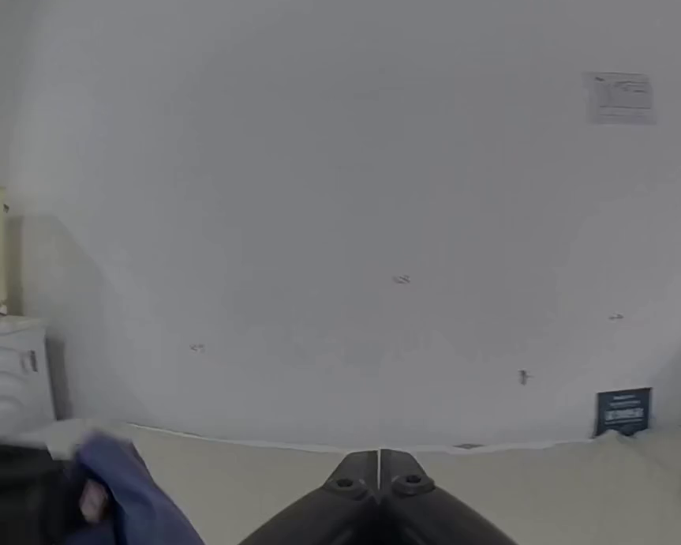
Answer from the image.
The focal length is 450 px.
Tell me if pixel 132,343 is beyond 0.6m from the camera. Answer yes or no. Yes
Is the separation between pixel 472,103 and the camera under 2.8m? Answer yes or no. Yes
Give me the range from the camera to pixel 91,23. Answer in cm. ~153.3cm
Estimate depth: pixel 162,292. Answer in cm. ~141.9cm
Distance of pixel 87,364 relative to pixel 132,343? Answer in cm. ~26.4cm
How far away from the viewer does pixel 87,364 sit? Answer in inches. ~59.6in
